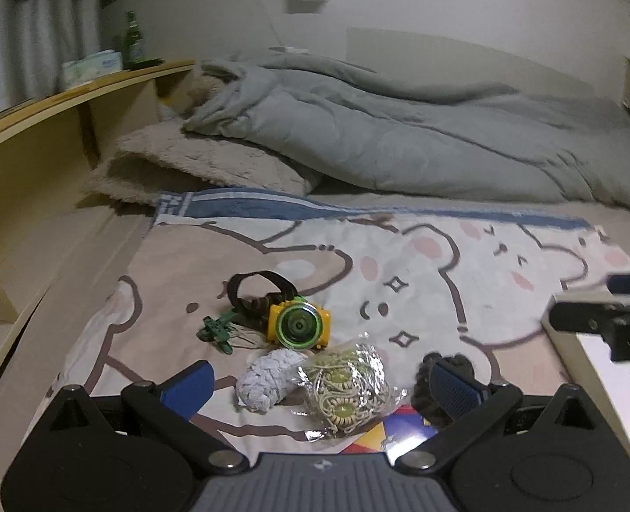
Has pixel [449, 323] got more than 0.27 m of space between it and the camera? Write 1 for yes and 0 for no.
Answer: 1
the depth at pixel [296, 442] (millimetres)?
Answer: 266 mm.
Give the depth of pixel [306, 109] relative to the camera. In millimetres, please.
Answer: 662 mm.
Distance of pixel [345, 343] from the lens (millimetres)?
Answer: 372 mm.
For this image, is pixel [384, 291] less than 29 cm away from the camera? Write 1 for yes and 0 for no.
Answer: 0
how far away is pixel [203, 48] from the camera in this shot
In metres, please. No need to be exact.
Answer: 0.98 m.
